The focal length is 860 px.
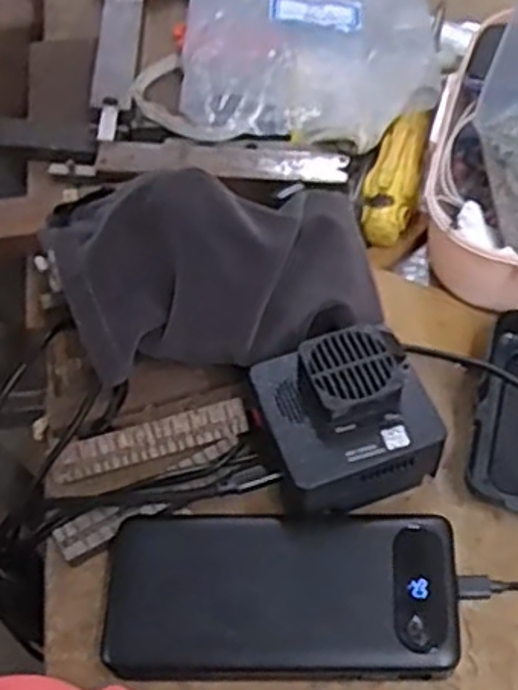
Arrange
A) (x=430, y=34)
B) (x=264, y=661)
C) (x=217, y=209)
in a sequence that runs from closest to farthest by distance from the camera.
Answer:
(x=264, y=661) → (x=217, y=209) → (x=430, y=34)

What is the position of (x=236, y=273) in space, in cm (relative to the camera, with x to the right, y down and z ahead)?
(-0.9, -3.3, 41.7)

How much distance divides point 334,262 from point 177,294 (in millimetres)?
87

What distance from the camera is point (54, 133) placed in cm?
58.6

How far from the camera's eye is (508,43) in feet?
1.397

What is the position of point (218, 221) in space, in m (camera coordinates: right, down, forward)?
(-0.018, -0.056, 0.409)

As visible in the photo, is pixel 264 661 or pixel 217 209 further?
pixel 217 209

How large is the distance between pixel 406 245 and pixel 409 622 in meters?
0.227

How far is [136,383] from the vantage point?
1.477ft

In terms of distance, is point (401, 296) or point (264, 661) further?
point (401, 296)

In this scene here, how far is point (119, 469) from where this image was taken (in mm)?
429

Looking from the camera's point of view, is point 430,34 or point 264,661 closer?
point 264,661

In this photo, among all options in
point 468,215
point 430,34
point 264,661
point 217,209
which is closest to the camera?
point 264,661

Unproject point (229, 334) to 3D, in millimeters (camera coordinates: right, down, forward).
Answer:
(-14, -4, 424)

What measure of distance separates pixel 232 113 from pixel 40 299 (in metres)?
0.157

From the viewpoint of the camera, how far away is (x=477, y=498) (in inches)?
16.09

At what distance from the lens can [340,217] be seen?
459mm

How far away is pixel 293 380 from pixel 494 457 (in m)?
0.109

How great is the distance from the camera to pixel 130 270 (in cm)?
41.0

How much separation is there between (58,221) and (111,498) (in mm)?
133

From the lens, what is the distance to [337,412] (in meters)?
0.385

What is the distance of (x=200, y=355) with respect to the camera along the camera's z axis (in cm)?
42.5

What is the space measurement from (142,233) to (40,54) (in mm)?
252
